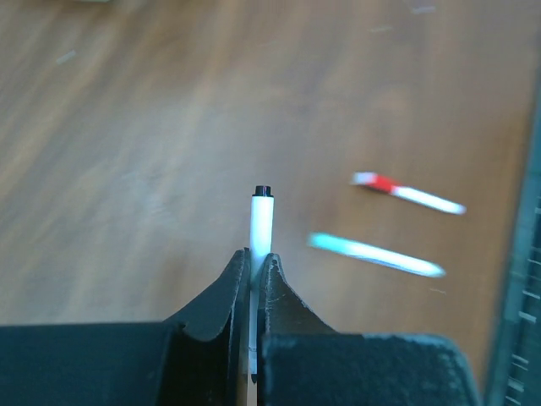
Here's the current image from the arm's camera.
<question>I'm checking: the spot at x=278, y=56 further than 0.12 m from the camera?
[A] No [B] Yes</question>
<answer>B</answer>
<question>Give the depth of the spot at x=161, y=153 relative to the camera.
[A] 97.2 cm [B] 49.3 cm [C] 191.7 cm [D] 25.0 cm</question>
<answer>D</answer>
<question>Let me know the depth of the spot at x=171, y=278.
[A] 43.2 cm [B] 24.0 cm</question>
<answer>B</answer>
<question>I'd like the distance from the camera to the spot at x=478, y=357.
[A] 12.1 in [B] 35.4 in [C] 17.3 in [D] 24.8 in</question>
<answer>A</answer>
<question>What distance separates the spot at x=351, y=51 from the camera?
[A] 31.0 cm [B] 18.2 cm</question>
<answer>A</answer>
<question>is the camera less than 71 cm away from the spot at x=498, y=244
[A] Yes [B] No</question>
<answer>A</answer>
